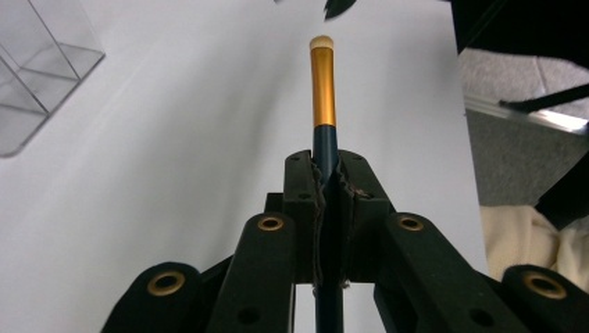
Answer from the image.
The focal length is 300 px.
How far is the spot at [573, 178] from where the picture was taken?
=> about 35.5 cm
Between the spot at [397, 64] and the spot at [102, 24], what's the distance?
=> about 30.7 cm
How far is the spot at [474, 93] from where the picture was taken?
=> about 128.9 cm
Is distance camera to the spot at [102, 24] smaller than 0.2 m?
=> no
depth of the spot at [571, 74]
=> about 142.5 cm
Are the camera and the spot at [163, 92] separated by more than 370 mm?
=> no
